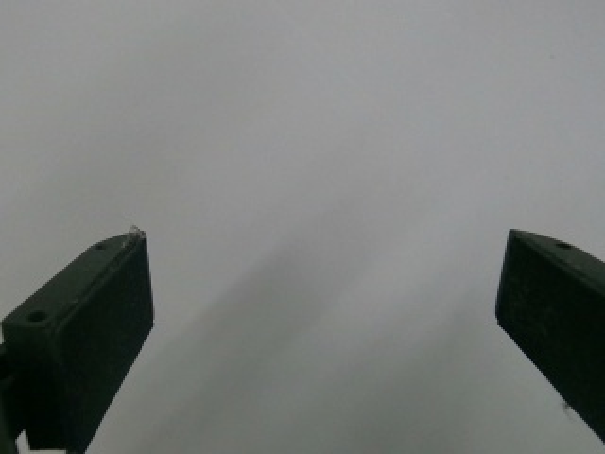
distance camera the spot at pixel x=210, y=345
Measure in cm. 14 centimetres
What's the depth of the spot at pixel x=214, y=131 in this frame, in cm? 17 centimetres
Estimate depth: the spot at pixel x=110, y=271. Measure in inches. 3 inches
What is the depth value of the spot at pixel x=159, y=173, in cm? 16 centimetres
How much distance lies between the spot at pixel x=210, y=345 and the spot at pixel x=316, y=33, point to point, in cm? 14 centimetres
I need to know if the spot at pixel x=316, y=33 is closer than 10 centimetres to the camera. no
